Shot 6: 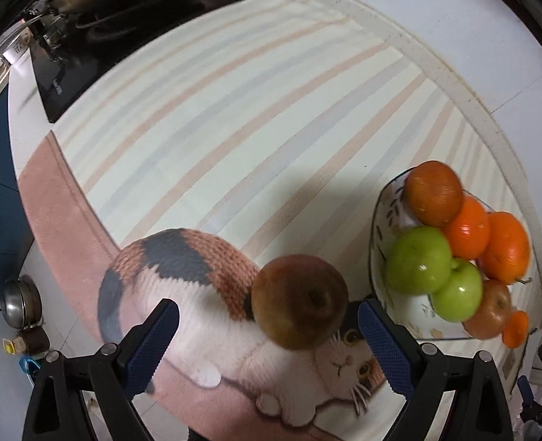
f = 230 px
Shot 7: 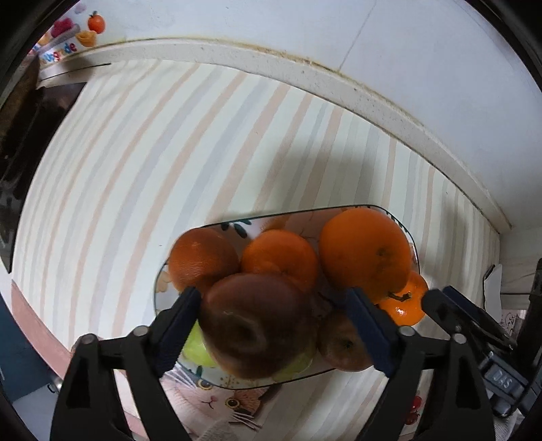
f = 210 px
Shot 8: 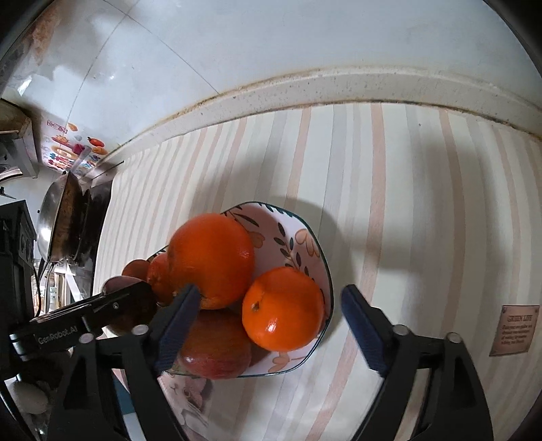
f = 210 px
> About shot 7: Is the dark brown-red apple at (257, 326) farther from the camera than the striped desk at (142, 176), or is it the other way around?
the striped desk
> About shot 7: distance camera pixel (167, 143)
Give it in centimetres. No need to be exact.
About 21 cm from the camera.
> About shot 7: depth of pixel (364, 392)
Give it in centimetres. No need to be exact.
Estimated at 19 cm.
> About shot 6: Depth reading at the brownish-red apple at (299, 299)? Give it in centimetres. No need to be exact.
Approximately 12 cm.
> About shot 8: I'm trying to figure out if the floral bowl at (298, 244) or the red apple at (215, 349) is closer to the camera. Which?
Closer: the red apple
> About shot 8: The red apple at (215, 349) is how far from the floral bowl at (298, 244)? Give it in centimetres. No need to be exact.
approx 10 cm
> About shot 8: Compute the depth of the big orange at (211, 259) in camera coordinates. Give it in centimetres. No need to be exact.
13 cm.
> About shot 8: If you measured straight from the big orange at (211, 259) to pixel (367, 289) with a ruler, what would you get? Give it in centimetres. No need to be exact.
12 cm
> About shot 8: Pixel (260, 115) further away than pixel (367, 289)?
yes
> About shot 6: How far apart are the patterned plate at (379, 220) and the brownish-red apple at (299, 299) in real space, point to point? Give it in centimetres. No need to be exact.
Somewhere around 10 cm.
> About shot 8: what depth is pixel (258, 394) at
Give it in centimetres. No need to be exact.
Its depth is about 16 cm.
